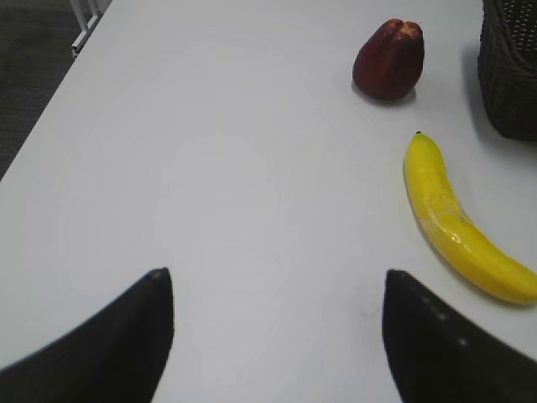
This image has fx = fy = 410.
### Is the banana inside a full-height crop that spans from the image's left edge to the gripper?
no

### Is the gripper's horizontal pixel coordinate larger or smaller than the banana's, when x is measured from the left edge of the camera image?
smaller

